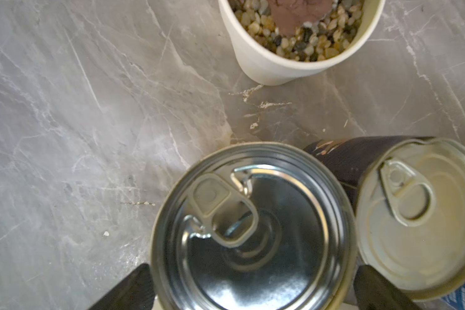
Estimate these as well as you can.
Are the gripper and the white pot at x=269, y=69 aligned to within 3 cm? (yes/no)
No.
Find the offset of the dark-labelled can at x=253, y=259 from the fingertip point, expressed in the gripper frame. (Unit: cm) Roughly is fine.
Right 0 cm / up 1 cm / forward 0 cm.
How far must the jaws travel forward to reach the level of the white pot? (Unit: cm) Roughly is fine.
7 cm.
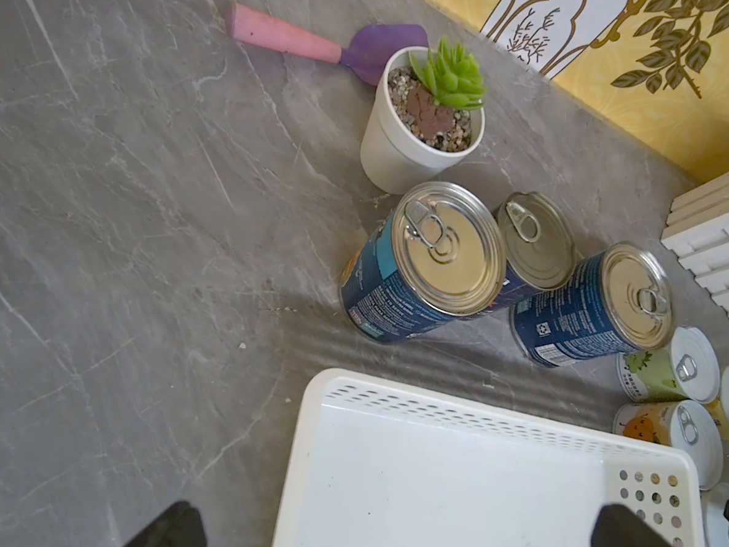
Are the gripper and the white pot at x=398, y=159 aligned to within 4.1 cm? (yes/no)
Yes.
How far must the jaws travel forward to reach the level of the white pot? (Unit: cm) Roughly is fine.
28 cm.
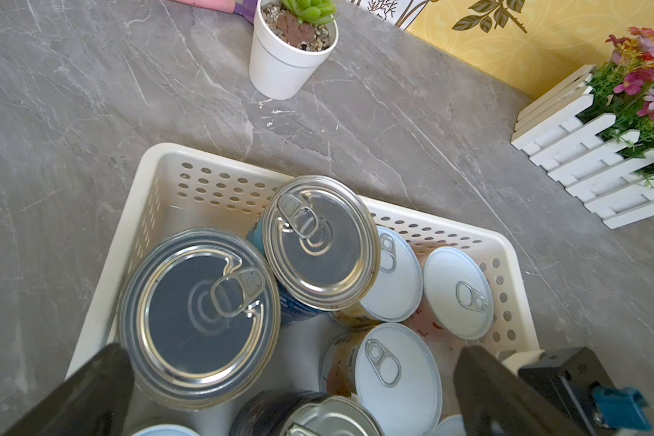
Are the gripper and the potted succulent at x=297, y=33 aligned to within 3 cm? (yes/no)
No.
How far must the jaws travel forward to reach the level of the potted succulent at x=297, y=33? (Unit: cm) Roughly is fine.
32 cm.
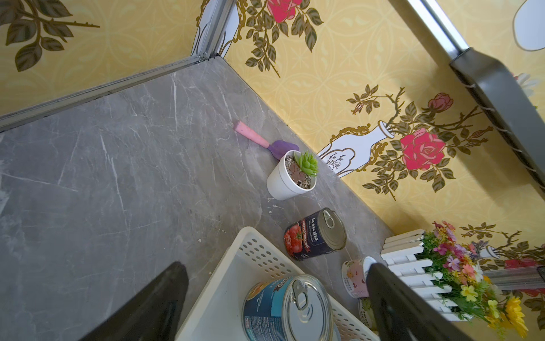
How far must the jaws travel forward to reach the level of the dark can at x=315, y=237? (Unit: cm) Roughly is fine.
19 cm.
